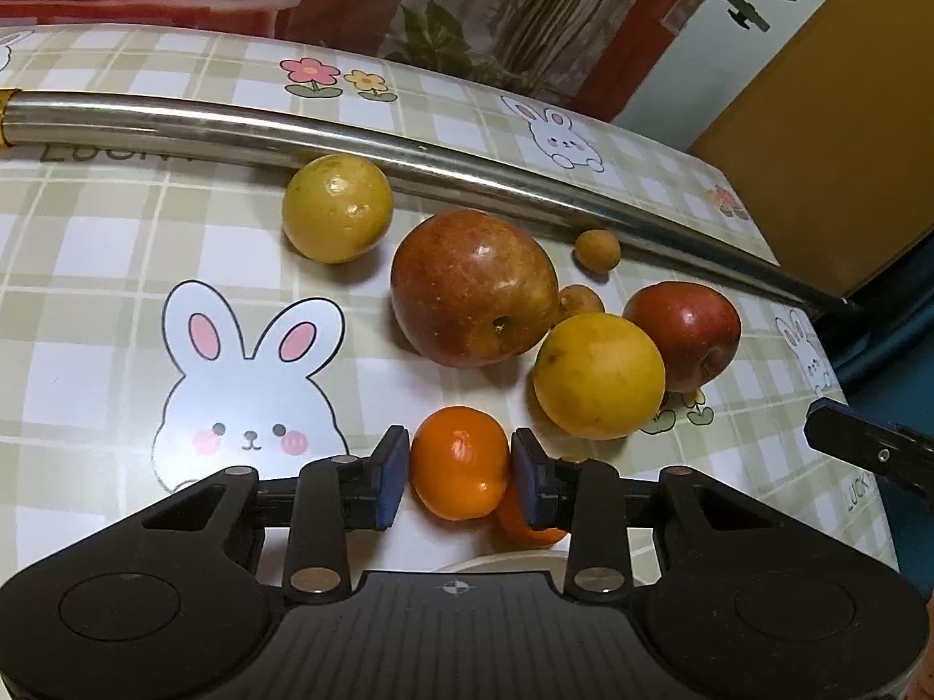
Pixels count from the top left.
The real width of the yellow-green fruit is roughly 4.4 centimetres.
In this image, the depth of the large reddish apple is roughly 15.8 centimetres.
